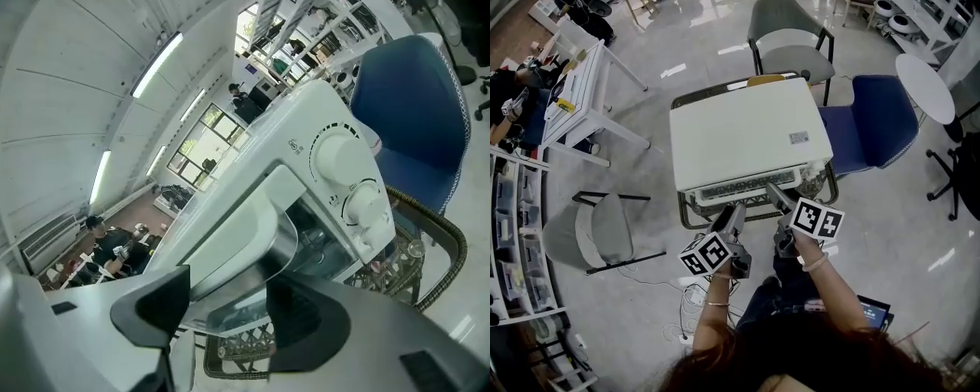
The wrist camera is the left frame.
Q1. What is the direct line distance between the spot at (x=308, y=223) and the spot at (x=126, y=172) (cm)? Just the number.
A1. 471.4

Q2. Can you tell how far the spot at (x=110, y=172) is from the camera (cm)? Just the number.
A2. 251.2

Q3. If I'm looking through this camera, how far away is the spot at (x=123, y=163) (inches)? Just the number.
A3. 110.7

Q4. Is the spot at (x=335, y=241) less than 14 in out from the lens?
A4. Yes

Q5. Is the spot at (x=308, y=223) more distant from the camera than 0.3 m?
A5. No

